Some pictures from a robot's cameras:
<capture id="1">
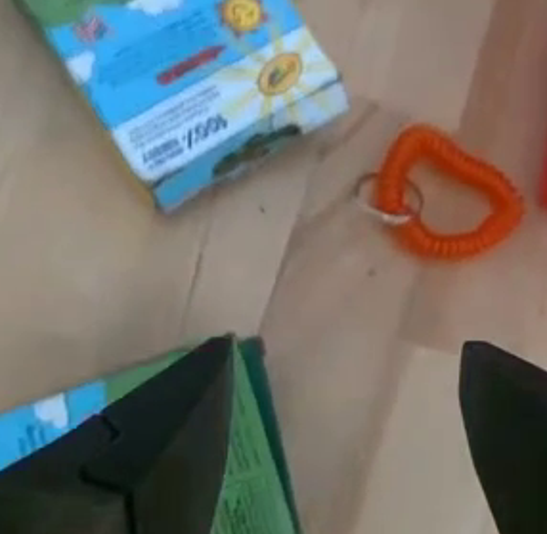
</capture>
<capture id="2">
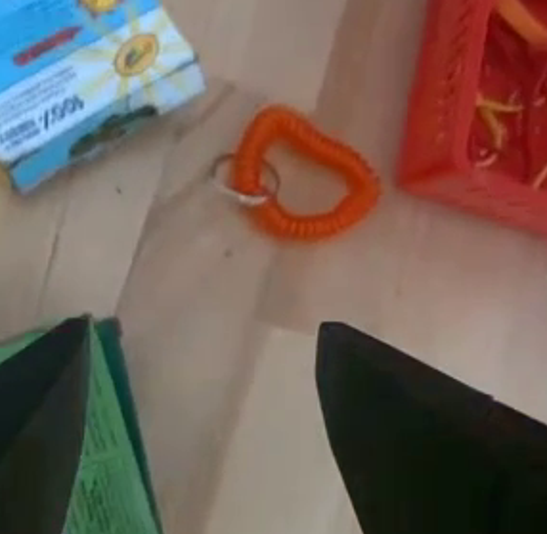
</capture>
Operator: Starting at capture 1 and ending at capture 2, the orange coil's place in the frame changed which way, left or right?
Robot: left
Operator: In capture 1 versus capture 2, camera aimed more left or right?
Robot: left
